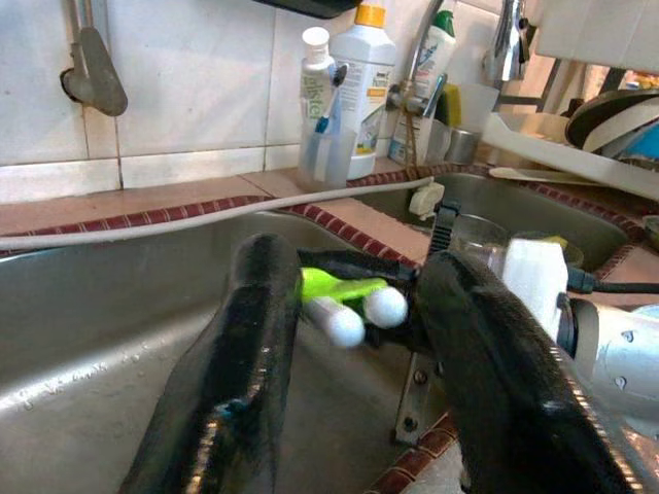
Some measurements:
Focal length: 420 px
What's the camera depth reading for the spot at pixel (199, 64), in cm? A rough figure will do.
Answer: approx. 46 cm
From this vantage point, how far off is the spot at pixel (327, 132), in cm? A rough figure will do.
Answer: approx. 50 cm
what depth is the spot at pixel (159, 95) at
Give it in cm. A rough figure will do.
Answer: approx. 44 cm
